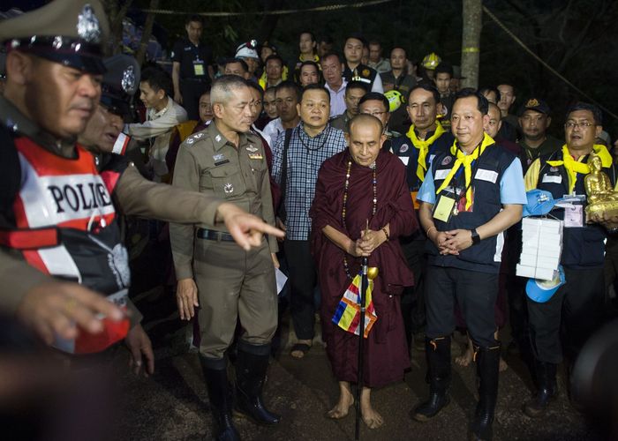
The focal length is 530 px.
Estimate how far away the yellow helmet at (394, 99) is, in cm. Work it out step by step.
Edges: (390, 90), (397, 110)
Physical size ~ 25.2 cm
Size in the image = sqrt((397 - 390)**2 + (110 - 90)**2) = 21 px
Depth = focal length * physical size / size in the image = 530 * 25.2 / 21 = 636.0 cm
